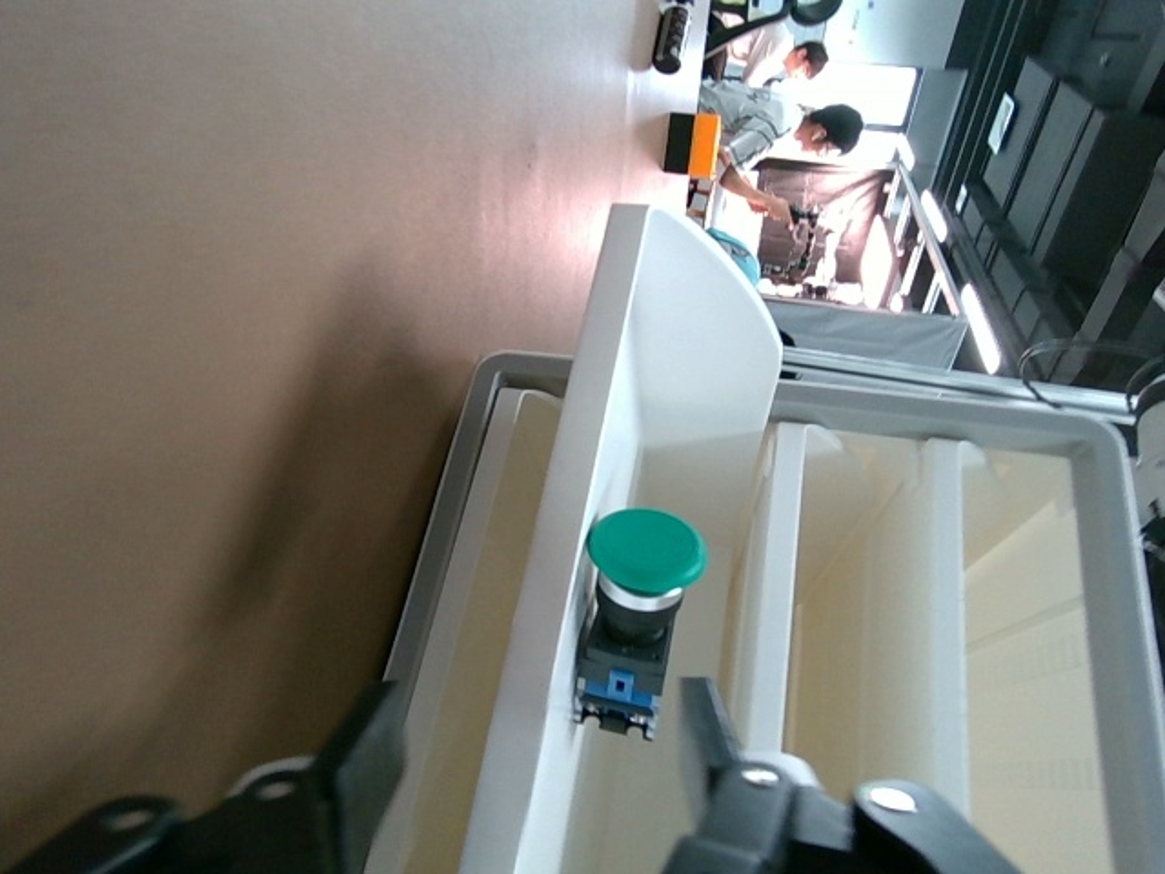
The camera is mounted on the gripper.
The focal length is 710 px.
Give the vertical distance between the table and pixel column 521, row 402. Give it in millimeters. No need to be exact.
26 millimetres

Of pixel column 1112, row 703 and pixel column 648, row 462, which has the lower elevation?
Pixel column 648, row 462

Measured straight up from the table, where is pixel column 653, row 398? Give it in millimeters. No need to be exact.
93 millimetres

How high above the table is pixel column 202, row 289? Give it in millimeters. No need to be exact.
0 millimetres

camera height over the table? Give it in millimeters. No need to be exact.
117 millimetres

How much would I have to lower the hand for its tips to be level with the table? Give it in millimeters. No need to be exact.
89 millimetres

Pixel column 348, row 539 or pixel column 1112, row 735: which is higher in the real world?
Pixel column 1112, row 735

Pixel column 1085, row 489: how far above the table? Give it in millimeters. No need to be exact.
281 millimetres

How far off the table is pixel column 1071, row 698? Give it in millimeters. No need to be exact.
293 millimetres

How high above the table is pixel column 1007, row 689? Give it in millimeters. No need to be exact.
283 millimetres

